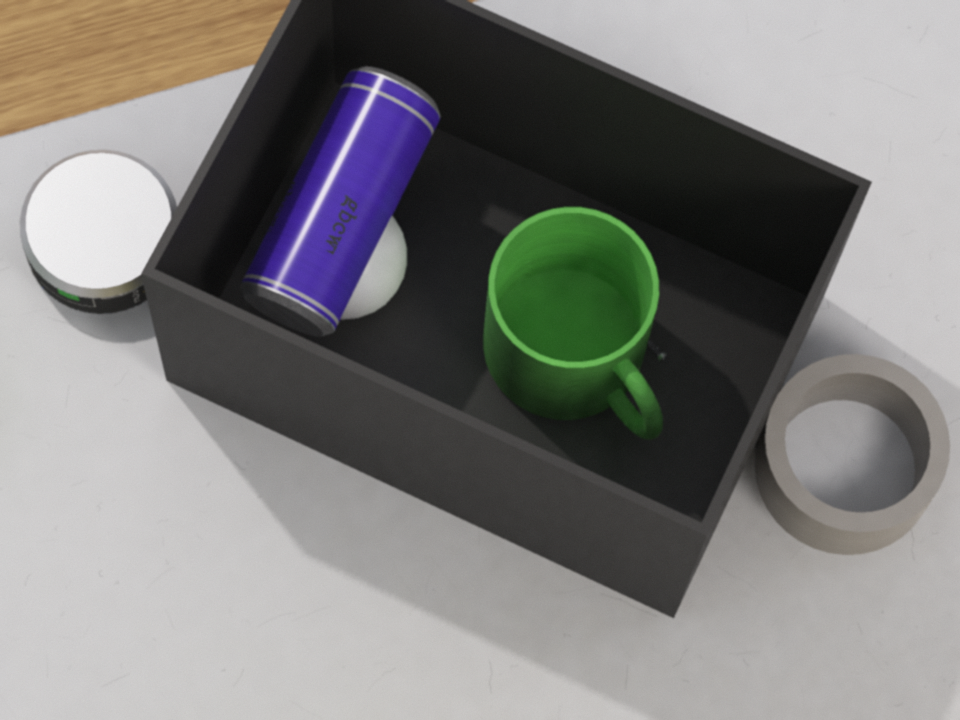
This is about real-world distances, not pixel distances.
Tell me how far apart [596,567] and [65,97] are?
1213 mm

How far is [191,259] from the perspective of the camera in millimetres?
1490

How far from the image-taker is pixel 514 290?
5.225 ft

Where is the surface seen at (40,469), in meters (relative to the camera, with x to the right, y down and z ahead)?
(-0.234, 0.058, 1.565)

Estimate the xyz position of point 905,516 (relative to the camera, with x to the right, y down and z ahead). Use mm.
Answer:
(220, 81, 1521)

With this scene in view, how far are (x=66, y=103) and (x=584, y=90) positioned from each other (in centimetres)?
119.6

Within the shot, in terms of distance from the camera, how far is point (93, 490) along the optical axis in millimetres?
1563

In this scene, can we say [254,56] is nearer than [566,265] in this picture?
No

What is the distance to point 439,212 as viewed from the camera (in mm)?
1614

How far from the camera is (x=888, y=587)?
5.113 ft

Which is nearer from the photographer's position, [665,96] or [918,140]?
[665,96]

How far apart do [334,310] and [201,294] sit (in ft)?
0.31

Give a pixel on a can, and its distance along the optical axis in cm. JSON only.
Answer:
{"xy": [340, 201], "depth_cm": 148.7}

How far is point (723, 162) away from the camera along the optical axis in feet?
4.91

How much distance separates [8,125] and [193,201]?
3.945ft

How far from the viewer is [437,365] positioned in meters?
1.59

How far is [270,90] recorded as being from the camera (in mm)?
1492

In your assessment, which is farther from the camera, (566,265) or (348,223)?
(566,265)
